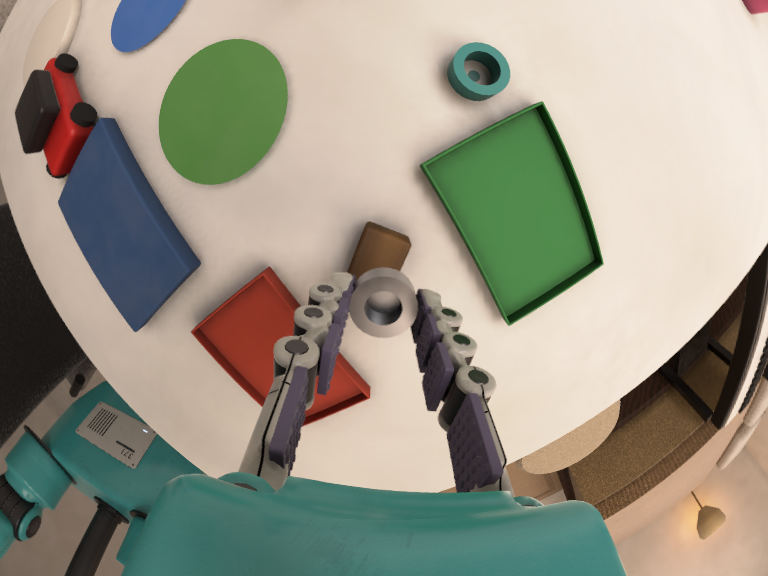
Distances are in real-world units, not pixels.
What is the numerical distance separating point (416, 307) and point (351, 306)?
0.034 metres

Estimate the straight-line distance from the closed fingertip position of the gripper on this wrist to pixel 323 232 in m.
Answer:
0.095

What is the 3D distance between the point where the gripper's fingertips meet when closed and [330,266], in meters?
0.089

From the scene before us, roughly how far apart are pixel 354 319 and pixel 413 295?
3.4 centimetres

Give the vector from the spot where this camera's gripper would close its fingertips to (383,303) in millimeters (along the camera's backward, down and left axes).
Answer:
(-19, -5, 0)

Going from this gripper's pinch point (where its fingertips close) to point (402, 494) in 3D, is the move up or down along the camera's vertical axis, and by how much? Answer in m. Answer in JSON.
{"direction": "down", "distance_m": 0.022}

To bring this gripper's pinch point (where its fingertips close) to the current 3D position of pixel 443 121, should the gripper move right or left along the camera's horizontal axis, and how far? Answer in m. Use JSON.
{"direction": "right", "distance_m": 0.042}

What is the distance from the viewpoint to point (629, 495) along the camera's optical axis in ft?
2.764

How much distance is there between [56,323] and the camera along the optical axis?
38.4 cm

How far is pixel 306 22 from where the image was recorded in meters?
0.148

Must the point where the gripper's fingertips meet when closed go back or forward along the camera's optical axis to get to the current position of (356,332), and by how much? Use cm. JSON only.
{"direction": "forward", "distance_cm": 9.6}

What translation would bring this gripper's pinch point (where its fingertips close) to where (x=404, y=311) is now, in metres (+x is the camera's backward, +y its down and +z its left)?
(-0.005, -0.002, -0.011)

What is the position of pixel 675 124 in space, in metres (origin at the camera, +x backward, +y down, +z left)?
(-0.161, -0.167, -0.298)

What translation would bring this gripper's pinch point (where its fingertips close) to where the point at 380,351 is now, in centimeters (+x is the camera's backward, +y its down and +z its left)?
(-10.4, 4.1, 0.3)

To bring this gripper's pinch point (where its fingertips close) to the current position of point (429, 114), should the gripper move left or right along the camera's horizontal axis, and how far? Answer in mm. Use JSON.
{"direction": "right", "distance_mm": 32}

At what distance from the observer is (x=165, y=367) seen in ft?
0.875

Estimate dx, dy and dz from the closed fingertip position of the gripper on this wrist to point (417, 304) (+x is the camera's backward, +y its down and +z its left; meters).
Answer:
(-0.003, -0.005, -0.018)

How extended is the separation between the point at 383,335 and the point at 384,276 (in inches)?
1.35

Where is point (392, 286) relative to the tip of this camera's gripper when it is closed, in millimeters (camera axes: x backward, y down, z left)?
(0, -15, -5)

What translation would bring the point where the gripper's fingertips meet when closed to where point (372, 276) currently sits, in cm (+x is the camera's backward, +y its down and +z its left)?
(0.0, -2.0, 0.5)
